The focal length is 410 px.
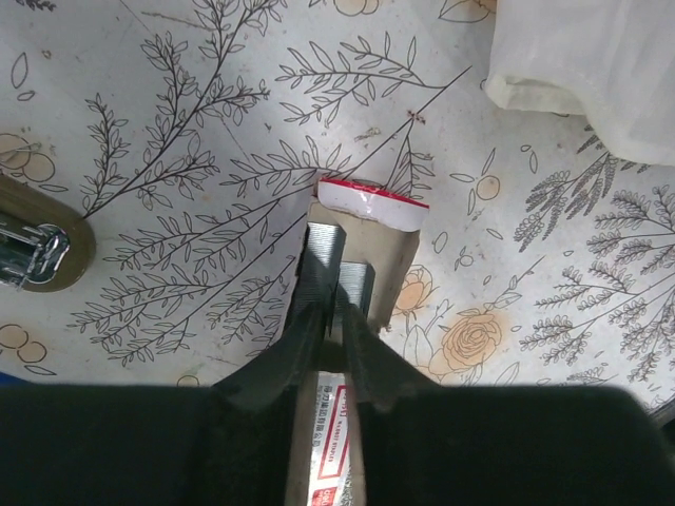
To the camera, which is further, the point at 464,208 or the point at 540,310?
the point at 540,310

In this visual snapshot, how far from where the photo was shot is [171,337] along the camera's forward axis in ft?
0.47

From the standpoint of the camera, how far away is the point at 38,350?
0.449 feet

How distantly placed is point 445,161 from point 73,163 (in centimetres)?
11.6

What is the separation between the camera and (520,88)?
0.424ft

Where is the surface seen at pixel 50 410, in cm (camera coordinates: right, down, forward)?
(-2.3, 1.2, 3.3)

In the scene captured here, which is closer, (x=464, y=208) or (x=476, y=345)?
(x=464, y=208)

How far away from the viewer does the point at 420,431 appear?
0.104ft

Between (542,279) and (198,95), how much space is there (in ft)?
0.47

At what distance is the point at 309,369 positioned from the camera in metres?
0.09

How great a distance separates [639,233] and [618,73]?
0.264ft

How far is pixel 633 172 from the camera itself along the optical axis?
0.16 meters

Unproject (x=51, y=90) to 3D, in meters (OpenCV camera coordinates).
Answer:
(-0.079, -0.046, 0.111)

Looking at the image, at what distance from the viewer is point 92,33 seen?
0.11 meters

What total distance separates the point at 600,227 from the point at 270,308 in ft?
0.44

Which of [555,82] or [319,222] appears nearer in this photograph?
[555,82]

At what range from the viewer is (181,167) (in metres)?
0.12

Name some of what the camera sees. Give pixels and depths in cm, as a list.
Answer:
- cardboard tray (399, 258): 14.4 cm
